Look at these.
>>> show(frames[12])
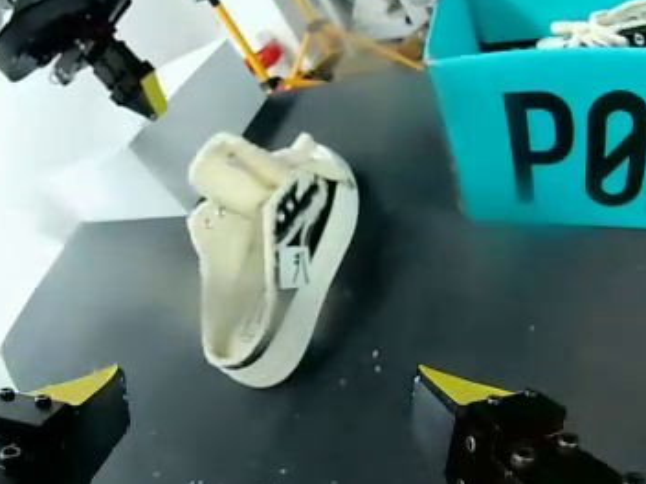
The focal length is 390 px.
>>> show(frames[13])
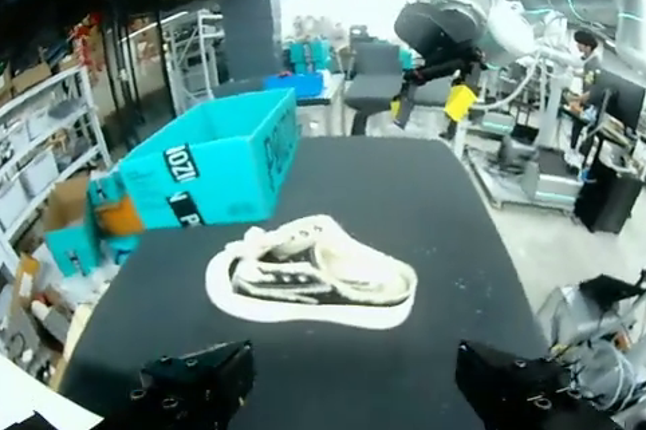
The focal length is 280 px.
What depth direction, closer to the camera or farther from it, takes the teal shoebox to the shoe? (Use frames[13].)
Closer.
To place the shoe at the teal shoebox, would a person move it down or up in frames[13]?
Up.
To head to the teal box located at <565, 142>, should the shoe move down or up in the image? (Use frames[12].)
Up.
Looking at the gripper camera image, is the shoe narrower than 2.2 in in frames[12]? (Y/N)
N.
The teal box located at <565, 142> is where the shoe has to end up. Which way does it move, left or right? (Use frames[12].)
Right.
